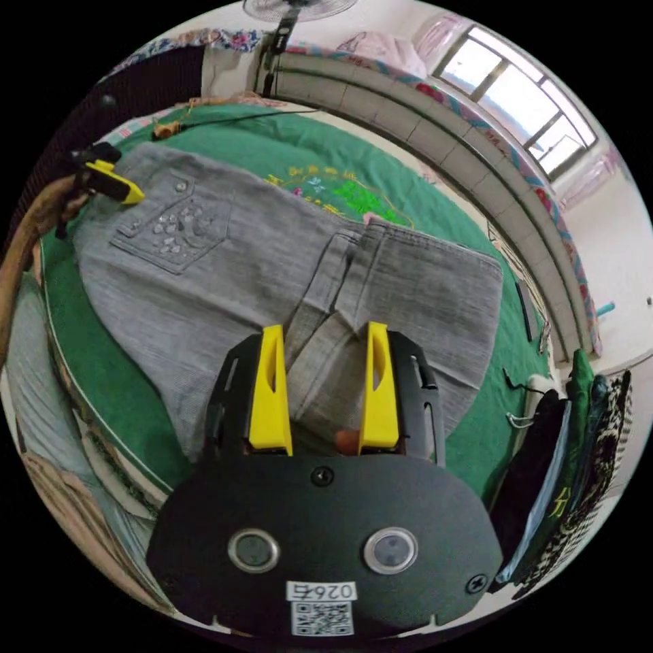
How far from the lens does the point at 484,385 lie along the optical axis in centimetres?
18.9

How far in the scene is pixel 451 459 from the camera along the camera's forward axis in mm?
151

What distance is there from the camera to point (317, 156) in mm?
223

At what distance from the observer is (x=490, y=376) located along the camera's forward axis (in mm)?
196
